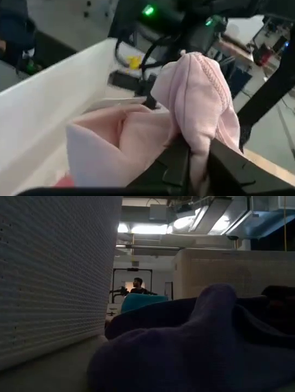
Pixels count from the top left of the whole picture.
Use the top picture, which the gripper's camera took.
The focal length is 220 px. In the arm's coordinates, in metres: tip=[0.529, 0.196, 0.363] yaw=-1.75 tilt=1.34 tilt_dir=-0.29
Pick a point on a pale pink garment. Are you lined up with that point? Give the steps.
Pale pink garment: at (192, 138)
Going straight down, the gripper lands at: (191, 144)
Error right in the image ≈ -0.008 m
Error up in the image ≈ -0.012 m (measured in the arm's xy plane; from this camera angle, the point appears above the landing spot)
Image right, in the arm's axes = (cos(yaw), sin(yaw)) = (cos(-1.75), sin(-1.75)) = (-0.178, -0.984)
Image up, in the arm's axes = (-sin(yaw), cos(yaw)) = (0.984, -0.178)
Move = error right · image right + error up · image up = -0.008 · (-0.178, -0.984) + (-0.012) · (0.984, -0.178) = (-0.010, 0.010) m
Goal = tip + move = (0.529, 0.196) + (-0.010, 0.010) = (0.519, 0.206) m
Distance to move = √((-0.010)² + 0.010²) = 0.014 m
Lined up (within 0.02 m)? 0.014 < 0.02, so yes
